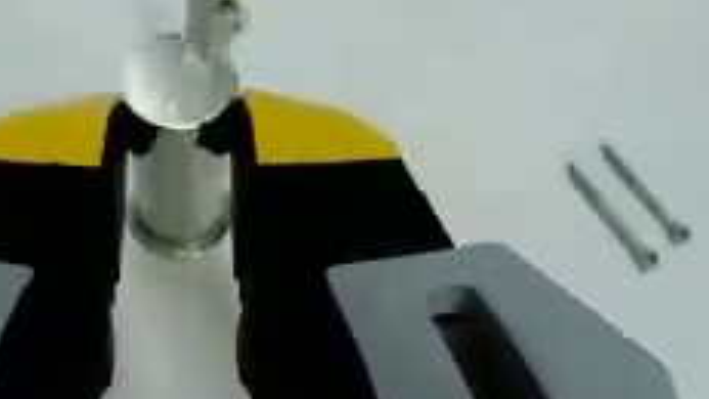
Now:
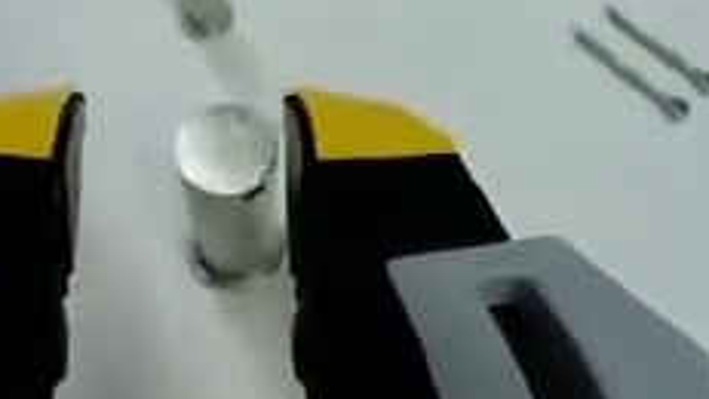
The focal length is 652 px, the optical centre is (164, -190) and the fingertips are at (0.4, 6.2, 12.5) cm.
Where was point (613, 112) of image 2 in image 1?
[590, 249]
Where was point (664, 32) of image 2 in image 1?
[649, 175]
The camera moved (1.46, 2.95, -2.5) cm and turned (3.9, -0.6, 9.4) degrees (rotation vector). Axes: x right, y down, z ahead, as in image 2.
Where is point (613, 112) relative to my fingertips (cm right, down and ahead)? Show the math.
Match in image 1: (590, 249)
Lens distortion: too large to triangulate
Depth by eye: about 14.9 cm
Right of the camera: about 13.8 cm
Down from the camera: about 9.3 cm
From the fingertips = (right, down, depth) - fingertips = (13.8, 9.3, 14.9) - (0.4, 6.2, 12.5) = (13.4, 3.1, 2.4) cm
If I closed now, would that point be between the fingertips? no
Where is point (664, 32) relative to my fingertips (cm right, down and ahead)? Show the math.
Match in image 1: (649, 175)
Lens distortion: too large to triangulate
Depth by eye: about 16.7 cm
Right of the camera: about 17.3 cm
Down from the camera: about 7.7 cm
From the fingertips = (right, down, depth) - fingertips = (17.3, 7.7, 16.7) - (0.4, 6.2, 12.5) = (16.9, 1.5, 4.2) cm
If I closed now, would that point be between the fingertips? no
